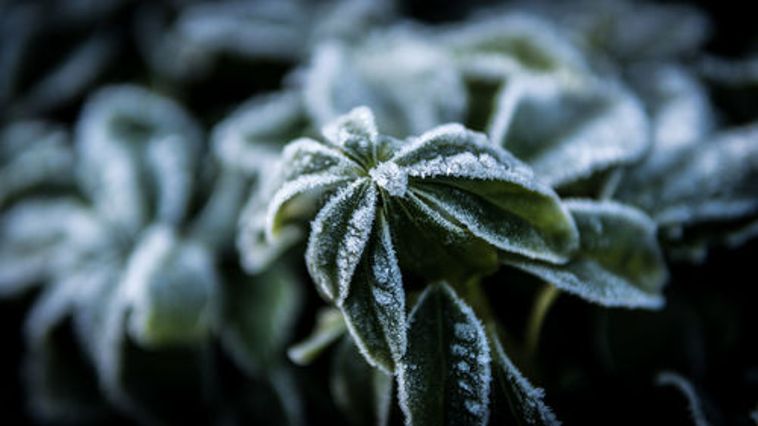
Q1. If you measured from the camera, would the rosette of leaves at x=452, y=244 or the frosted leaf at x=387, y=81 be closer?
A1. The rosette of leaves

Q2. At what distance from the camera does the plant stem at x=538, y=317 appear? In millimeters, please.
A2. About 225 mm

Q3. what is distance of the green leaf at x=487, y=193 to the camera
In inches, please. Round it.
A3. About 8 in

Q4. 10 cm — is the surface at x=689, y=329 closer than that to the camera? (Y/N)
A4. N

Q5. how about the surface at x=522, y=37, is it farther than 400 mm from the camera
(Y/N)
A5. N

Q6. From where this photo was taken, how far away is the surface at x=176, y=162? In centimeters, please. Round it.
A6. About 28 cm

